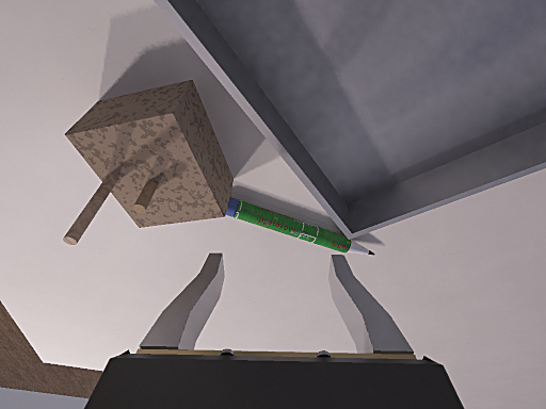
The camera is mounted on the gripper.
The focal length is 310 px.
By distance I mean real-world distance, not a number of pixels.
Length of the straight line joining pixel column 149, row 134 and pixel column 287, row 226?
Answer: About 4.9 inches.
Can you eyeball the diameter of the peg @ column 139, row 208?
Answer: About 0.3 inches.
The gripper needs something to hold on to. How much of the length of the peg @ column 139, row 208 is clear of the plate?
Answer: About 0.8 inches.
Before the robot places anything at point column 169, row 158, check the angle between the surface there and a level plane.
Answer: About 0 deg.
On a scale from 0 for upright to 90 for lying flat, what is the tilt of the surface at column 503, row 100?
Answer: About 90 deg.
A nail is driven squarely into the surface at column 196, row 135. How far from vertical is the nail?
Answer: About 90 deg.
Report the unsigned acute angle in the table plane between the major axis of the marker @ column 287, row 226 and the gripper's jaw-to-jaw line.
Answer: About 23 deg.
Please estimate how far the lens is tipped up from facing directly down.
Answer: About 44 deg.
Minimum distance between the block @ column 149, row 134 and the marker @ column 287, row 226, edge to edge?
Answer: About 0.4 inches.
